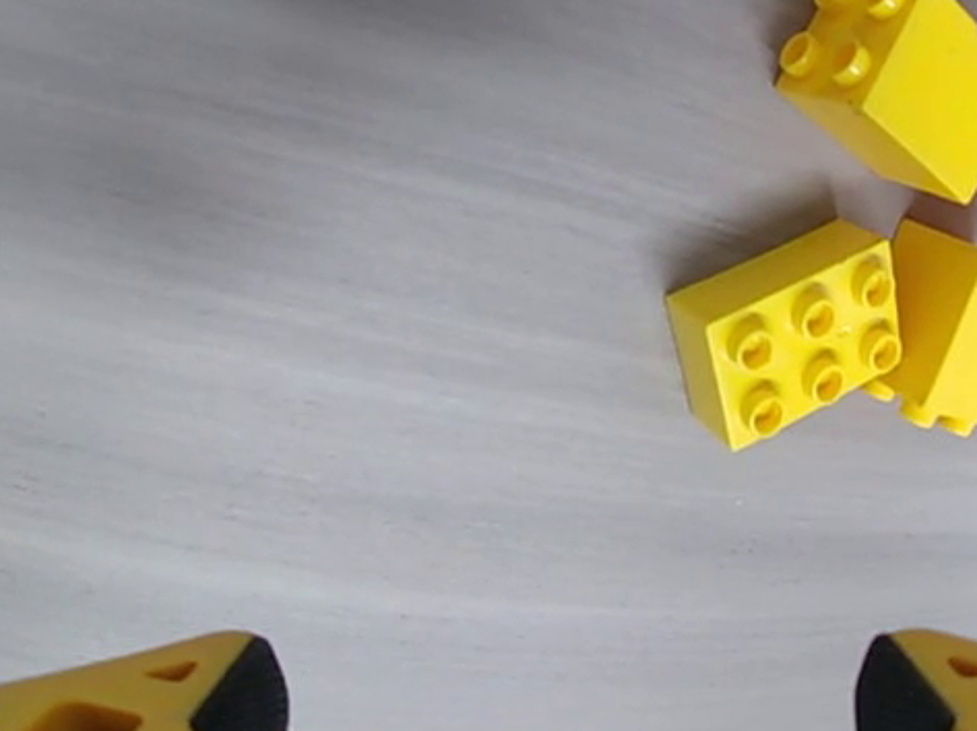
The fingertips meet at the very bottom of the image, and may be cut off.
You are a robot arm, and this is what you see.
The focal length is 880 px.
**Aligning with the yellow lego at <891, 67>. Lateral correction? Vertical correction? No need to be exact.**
right 0.06 m / up 0.05 m

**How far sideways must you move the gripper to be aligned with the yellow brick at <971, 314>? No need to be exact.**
right 0.10 m

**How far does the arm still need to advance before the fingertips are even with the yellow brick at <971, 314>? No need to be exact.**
about 0.10 m

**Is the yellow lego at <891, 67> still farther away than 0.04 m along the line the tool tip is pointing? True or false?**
true

